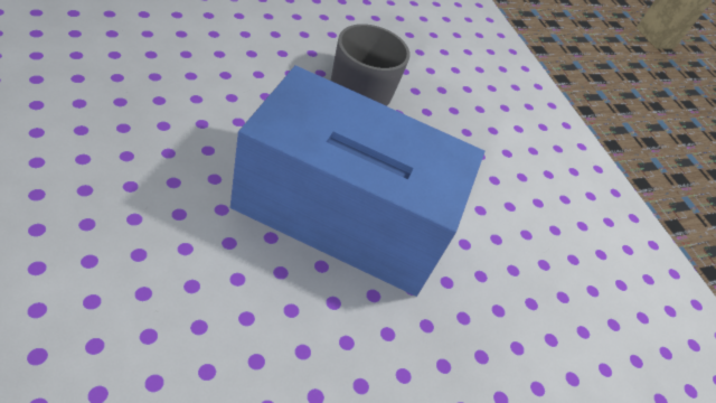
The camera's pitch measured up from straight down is 42 deg.
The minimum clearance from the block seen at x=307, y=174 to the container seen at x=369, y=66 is 0.06 meters.
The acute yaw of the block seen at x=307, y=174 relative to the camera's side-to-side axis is 22 deg.
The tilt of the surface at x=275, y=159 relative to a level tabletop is 90 deg.
